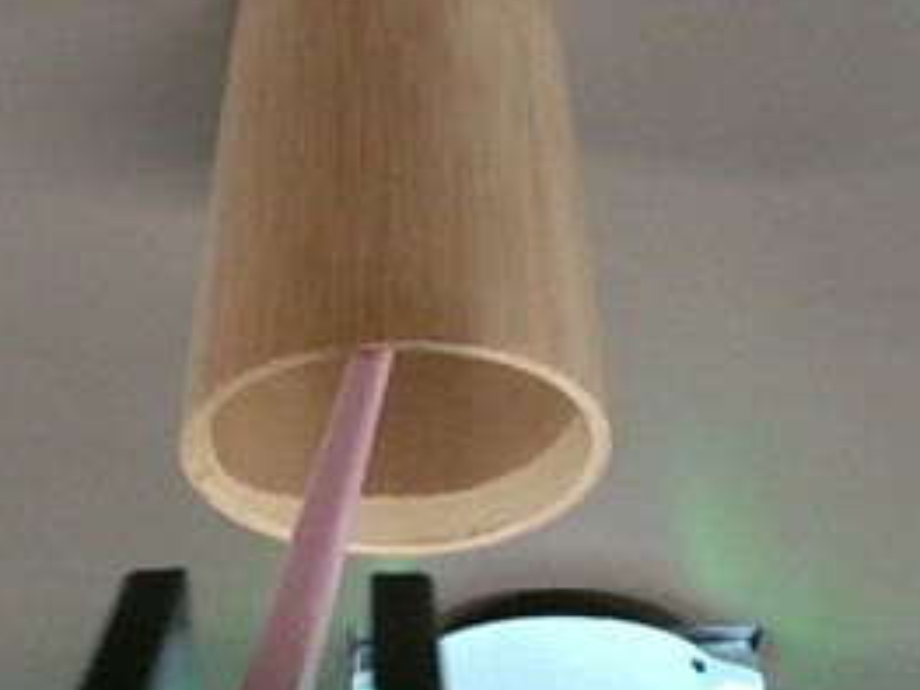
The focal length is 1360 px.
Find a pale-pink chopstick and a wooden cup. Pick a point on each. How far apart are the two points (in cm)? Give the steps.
Pale-pink chopstick: at (285, 663), depth: about 16.4 cm
Wooden cup: at (397, 176), depth: about 25.9 cm
Gap in the image plane: about 5.9 cm
Depth gap = 25.9 - 16.4 = 9.5 cm
Distance = sqrt(gap in the image plane^2 + depth gap^2) = sqrt(5.9^2 + 9.5^2) = 11.2 cm
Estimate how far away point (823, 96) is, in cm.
36.4
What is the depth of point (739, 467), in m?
0.51
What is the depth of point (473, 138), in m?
0.27
